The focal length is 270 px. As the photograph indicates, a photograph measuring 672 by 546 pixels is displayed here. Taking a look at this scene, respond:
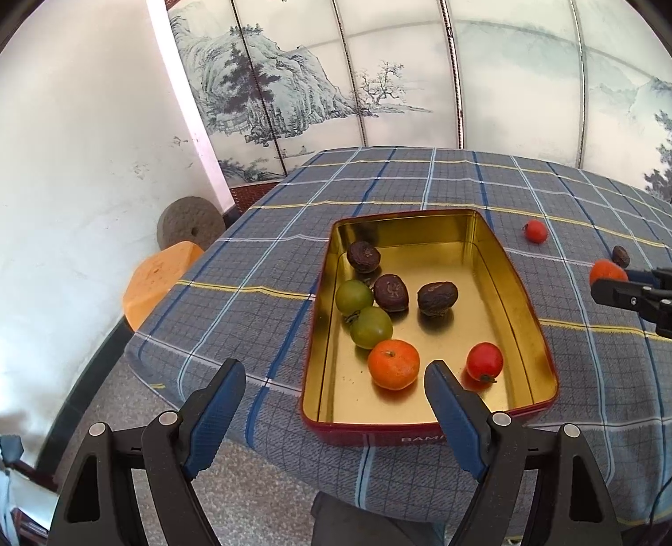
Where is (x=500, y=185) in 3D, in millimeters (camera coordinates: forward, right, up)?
(430, 309, 170)

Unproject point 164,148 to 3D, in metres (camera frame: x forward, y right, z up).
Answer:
(1.276, -1.022, 0.763)

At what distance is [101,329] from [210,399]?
1.60m

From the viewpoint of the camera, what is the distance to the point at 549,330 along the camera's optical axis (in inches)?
7.91

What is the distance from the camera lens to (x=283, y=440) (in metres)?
0.19

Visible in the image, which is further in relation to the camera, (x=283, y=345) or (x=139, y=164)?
(x=139, y=164)

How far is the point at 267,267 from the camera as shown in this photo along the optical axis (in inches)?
14.15

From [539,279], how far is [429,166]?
0.37m

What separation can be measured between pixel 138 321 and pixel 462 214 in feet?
3.02

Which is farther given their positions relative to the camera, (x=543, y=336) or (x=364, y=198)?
(x=364, y=198)

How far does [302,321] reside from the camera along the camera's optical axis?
0.28m

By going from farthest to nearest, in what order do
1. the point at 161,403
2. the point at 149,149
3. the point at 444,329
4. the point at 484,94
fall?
the point at 149,149 > the point at 161,403 > the point at 484,94 > the point at 444,329

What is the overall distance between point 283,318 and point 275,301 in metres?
0.03

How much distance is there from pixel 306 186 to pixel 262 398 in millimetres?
453

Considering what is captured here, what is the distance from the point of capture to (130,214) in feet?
3.84

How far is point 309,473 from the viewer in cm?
17.0

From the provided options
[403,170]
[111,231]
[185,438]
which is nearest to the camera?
[185,438]

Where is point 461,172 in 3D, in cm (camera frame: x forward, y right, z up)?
(48.9, 25.4, 20.9)

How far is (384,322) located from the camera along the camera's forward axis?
0.729 feet

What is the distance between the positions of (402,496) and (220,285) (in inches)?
13.02

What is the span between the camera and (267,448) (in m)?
0.19

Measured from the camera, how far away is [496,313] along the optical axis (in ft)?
0.76

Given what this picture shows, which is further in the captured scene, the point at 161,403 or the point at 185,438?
the point at 161,403
